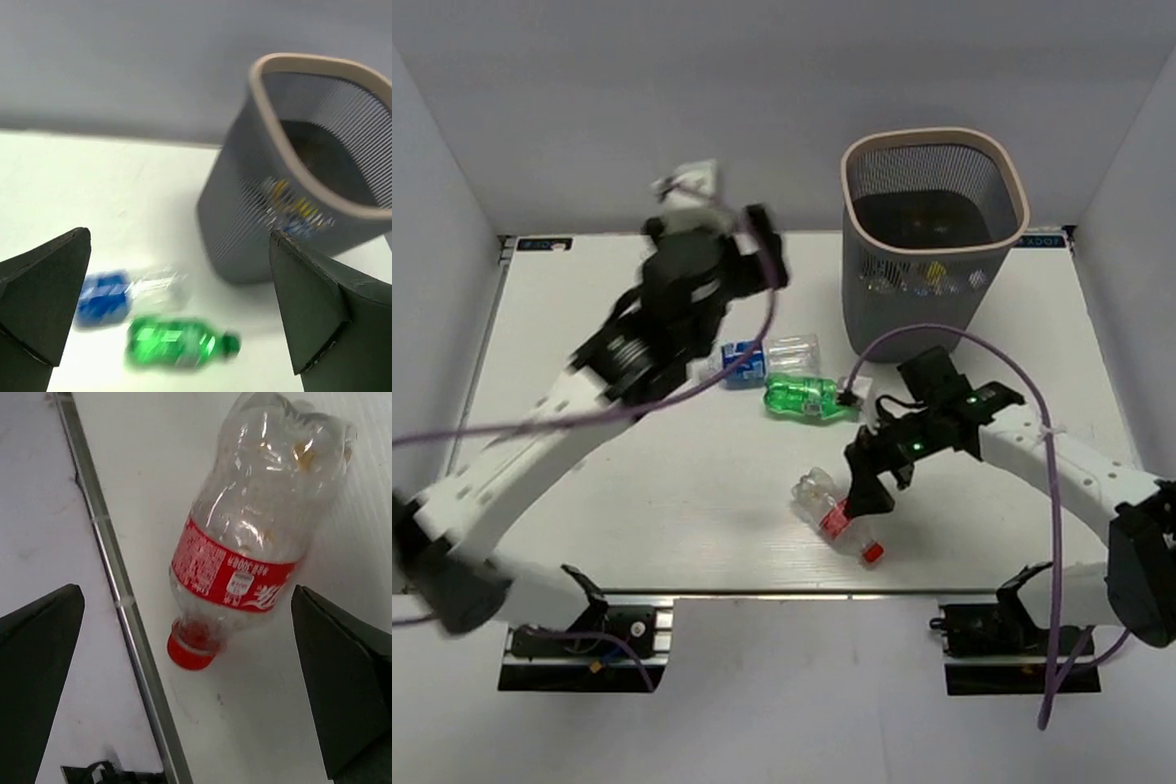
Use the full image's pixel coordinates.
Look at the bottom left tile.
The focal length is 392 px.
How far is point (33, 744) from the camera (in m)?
0.108
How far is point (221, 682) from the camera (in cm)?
25.3
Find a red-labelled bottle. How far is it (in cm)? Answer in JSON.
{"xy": [253, 545], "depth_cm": 17.6}
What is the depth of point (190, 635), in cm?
22.7
